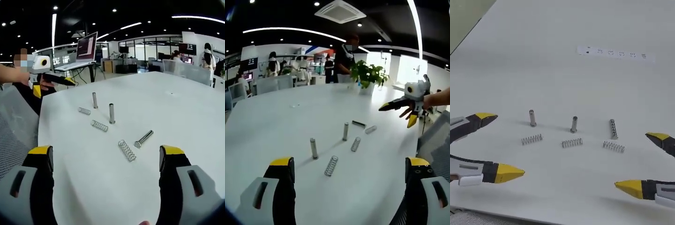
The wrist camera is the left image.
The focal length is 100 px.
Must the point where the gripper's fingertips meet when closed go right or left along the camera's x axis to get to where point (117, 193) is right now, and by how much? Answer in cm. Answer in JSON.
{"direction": "right", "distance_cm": 2.1}

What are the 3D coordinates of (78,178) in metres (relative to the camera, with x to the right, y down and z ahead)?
(-0.056, 0.118, 0.140)

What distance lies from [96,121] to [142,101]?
0.238 metres

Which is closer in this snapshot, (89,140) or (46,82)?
(89,140)

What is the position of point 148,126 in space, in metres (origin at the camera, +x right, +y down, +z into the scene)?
(0.104, 0.040, 0.269)

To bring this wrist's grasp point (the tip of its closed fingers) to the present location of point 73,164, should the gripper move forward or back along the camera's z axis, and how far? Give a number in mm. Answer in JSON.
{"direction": "forward", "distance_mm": 39}

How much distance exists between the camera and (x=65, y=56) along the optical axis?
437.4 cm

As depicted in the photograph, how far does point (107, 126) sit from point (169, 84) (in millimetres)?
705

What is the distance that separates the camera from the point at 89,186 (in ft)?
0.418

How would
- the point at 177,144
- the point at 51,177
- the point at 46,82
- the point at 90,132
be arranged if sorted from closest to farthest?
1. the point at 51,177
2. the point at 177,144
3. the point at 90,132
4. the point at 46,82

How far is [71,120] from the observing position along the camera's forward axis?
31.3cm

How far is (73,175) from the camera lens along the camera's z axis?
0.473ft

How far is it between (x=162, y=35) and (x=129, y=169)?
624.5 cm

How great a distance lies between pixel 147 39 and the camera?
4319 mm

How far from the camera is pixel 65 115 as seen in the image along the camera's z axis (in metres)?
0.340

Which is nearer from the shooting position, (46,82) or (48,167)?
(48,167)

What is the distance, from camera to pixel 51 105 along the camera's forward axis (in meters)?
0.433

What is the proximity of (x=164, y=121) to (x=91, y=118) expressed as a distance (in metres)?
0.234

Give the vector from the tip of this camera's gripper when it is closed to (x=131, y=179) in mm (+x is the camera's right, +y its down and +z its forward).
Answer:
(43, 58, 12)

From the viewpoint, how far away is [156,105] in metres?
0.385

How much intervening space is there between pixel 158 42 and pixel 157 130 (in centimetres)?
600.1

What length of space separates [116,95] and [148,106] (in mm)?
187

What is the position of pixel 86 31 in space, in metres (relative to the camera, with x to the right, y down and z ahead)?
(-0.253, -0.859, 0.770)

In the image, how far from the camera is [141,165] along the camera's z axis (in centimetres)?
16.3

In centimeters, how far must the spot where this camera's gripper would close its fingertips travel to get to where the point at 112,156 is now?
7.0

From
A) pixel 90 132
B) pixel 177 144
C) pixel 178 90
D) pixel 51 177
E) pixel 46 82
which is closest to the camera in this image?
pixel 51 177
